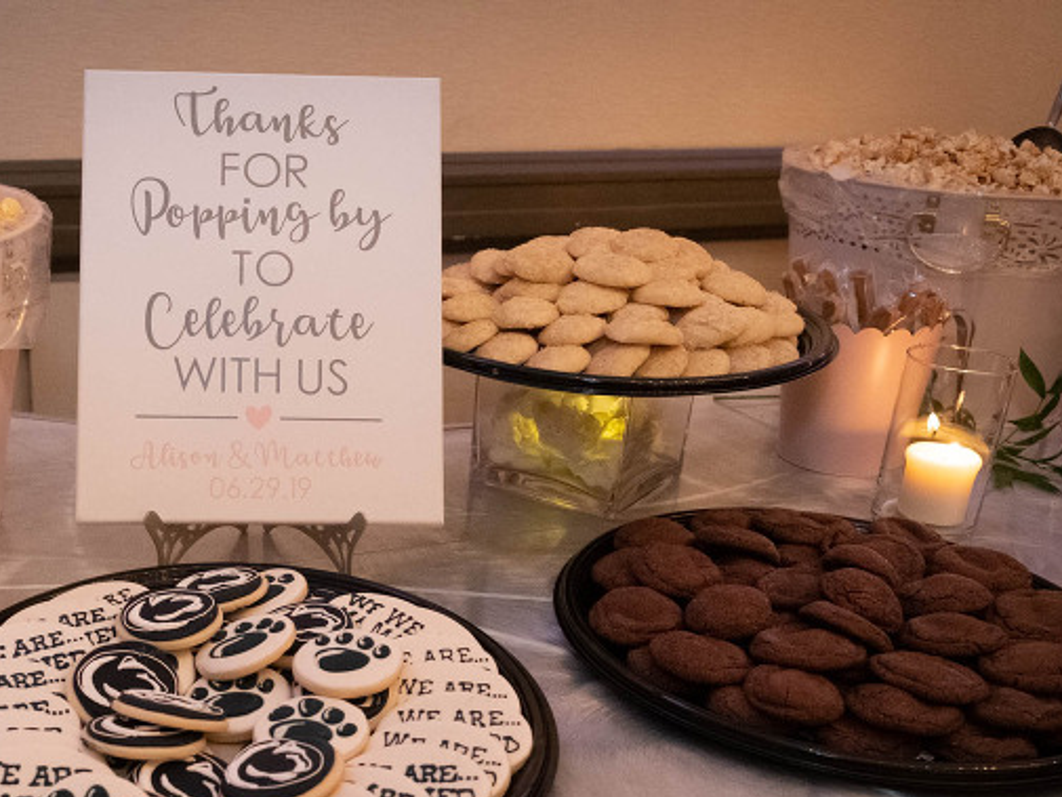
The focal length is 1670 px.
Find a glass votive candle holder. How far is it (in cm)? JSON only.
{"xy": [945, 436], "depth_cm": 108.9}
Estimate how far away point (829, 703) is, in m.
0.791
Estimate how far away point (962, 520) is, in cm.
108.6
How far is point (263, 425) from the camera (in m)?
0.939
